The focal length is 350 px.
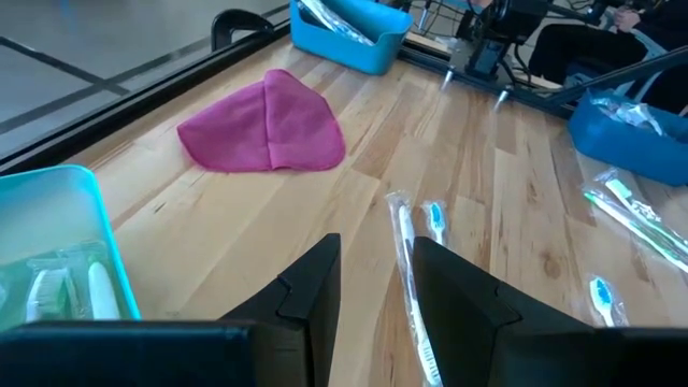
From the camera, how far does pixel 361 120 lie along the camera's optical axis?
48.7 centimetres

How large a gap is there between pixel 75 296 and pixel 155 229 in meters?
0.075

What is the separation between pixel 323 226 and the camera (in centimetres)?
33.2

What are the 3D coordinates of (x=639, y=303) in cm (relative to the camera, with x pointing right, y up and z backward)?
(29.4, -10.8, -34.5)

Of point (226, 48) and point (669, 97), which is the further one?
point (669, 97)

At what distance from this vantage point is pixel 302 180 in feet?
1.220

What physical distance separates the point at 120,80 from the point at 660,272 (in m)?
2.404

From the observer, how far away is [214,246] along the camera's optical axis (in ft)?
0.951

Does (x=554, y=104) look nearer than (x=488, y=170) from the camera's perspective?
No

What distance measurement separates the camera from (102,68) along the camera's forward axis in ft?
6.612

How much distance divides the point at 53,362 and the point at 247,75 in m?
0.523

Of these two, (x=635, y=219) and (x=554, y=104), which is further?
(x=554, y=104)

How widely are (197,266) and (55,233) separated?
103 mm

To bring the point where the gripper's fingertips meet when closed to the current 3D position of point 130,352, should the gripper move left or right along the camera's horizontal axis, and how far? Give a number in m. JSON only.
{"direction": "left", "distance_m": 0.032}

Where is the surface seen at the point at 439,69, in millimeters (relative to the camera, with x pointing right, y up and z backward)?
(180, 247, -673)

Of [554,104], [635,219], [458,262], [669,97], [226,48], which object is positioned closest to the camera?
[458,262]

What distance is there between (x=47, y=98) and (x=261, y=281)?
6.919 feet

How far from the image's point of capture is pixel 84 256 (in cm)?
25.1

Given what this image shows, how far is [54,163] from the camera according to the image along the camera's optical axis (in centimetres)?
31.1

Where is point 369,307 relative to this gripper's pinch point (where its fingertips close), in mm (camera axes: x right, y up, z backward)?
(8, -70, -169)

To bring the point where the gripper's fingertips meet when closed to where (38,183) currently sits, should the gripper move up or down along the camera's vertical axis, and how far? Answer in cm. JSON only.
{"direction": "up", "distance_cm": 2.8}

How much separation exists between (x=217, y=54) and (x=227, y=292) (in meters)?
0.380

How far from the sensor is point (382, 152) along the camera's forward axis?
44.2 centimetres

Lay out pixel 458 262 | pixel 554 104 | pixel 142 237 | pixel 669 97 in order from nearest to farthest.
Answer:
pixel 458 262, pixel 142 237, pixel 554 104, pixel 669 97

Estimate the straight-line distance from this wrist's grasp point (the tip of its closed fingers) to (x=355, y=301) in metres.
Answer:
0.183

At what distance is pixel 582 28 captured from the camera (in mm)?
2152

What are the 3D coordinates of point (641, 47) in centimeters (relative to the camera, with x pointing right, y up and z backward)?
(175.4, 88.3, -204.7)
